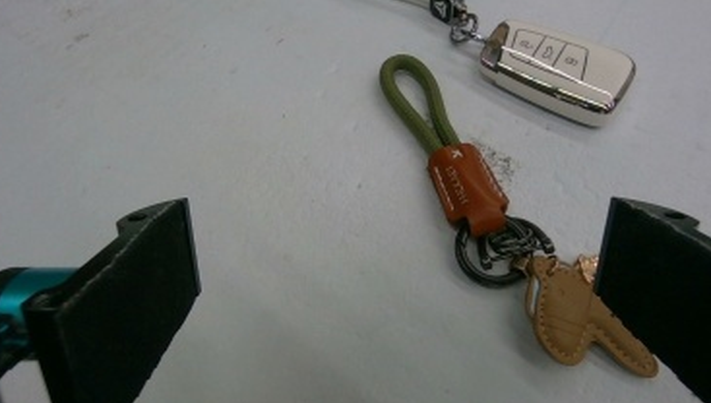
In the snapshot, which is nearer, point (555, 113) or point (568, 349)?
point (568, 349)

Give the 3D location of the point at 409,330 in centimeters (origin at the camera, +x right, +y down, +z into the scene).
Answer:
(1.9, 4.5, 14.7)

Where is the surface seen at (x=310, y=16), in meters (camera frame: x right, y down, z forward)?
(-0.027, -0.110, 0.249)

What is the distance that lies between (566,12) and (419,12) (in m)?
0.082

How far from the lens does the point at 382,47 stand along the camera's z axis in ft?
0.753

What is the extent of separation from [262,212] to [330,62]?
9.6 cm

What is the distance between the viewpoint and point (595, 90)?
0.183 metres

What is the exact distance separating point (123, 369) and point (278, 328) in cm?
8.6

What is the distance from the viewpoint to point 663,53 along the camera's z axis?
21.4 cm

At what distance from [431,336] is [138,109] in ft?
0.595

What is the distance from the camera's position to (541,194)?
17.3 centimetres

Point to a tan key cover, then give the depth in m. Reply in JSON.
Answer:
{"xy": [586, 318], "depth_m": 0.136}

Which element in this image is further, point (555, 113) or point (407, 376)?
point (555, 113)

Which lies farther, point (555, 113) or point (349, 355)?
point (555, 113)

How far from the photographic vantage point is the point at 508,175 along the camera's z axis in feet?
0.589

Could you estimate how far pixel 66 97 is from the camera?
223mm

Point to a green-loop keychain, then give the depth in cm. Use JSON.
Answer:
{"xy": [454, 171], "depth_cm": 16.7}

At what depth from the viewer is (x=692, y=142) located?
0.183 metres

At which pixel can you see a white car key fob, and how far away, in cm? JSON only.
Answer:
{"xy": [558, 66], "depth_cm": 19.1}

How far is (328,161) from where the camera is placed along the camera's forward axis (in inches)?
7.45
